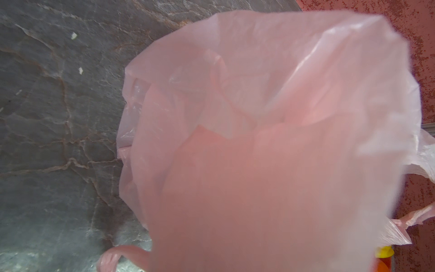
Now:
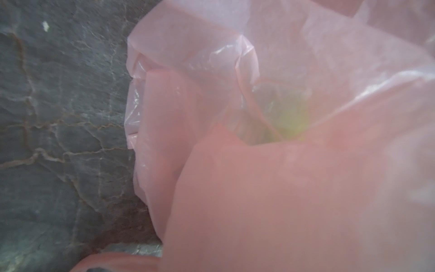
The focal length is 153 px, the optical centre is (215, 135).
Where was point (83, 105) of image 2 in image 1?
[103, 126]
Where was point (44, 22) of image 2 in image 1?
[80, 68]
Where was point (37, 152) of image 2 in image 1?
[70, 161]
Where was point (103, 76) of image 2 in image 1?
[118, 105]
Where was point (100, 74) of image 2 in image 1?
[117, 103]
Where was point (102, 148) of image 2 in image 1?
[115, 158]
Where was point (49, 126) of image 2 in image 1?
[79, 141]
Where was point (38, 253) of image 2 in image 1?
[67, 234]
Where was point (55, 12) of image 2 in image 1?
[88, 60]
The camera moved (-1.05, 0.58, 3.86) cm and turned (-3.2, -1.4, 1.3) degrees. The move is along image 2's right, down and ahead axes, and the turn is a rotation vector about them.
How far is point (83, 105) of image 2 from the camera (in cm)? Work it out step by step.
In image 1: (103, 126)
Lens distortion: small
Corrected for the turn = (103, 126) rotated by (3.2, 1.4, -1.3) degrees = (108, 120)
Parallax in x = 108 - 83 = 25 px
Pixels from centre = 108 - 215 = -107 px
Depth = (focal length · move right - pixels from centre · move ahead) / parallax = (153 · (-1.05) - (-107) · 3.86) / 25 = (-160.65 - (-413.02)) / 25 = 252.37 / 25 = 10.1 cm
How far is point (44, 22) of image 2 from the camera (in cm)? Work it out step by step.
In image 1: (80, 68)
Lens distortion: small, but non-square pixels can throw off triangulation
Depth ≈ 9.4 cm
